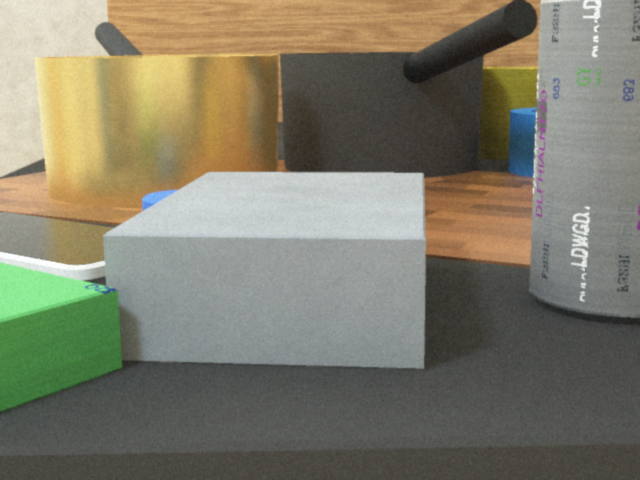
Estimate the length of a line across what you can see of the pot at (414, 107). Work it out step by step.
Real size ≈ 9.8 cm
Opposite edges: (402, 52), (430, 176)
Apparent size = √((430 − 402)² + (176 − 52)²) = 127 px
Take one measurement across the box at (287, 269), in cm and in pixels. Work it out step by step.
Real size ≈ 10.3 cm
Opposite edges: (105, 267), (424, 271)
Apparent size = √((424 − 105)² + (271 − 267)²) = 319 px
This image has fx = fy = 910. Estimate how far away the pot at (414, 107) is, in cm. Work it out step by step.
Distance = focal length × real size / apparent size = 910 × 9.8 / 127 = 70.2 cm
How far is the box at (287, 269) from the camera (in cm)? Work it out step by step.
Distance = focal length × real size / apparent size = 910 × 10.3 / 319 = 29.4 cm
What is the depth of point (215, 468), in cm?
24.0
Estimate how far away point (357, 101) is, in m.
0.691
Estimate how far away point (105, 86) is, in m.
0.572
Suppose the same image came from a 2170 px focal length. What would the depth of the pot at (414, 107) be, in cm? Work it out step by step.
Distance = focal length × real size / apparent size = 2170 × 9.8 / 127 = 167.4 cm
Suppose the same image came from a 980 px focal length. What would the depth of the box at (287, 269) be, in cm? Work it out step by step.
Distance = focal length × real size / apparent size = 980 × 10.3 / 319 = 31.6 cm
